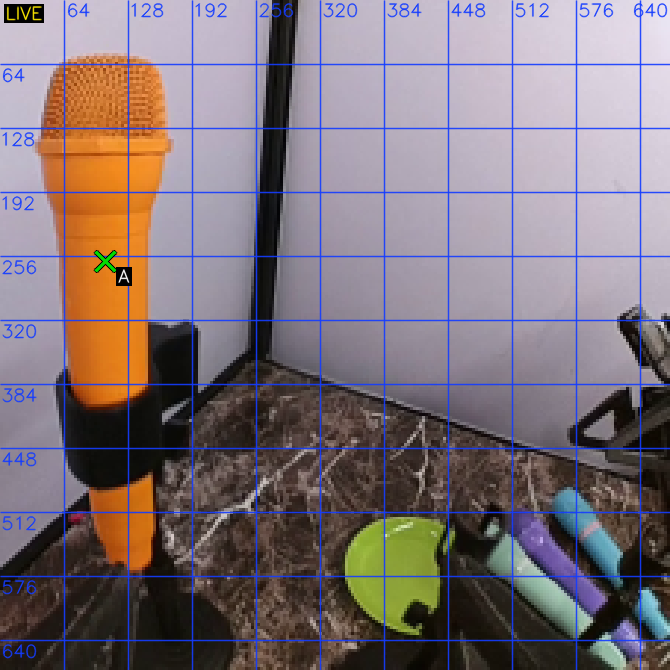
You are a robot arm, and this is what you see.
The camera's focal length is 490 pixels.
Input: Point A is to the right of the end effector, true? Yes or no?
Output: no
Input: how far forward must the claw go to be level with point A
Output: 9.2 cm
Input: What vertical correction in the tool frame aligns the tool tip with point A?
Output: up by 4.5 cm
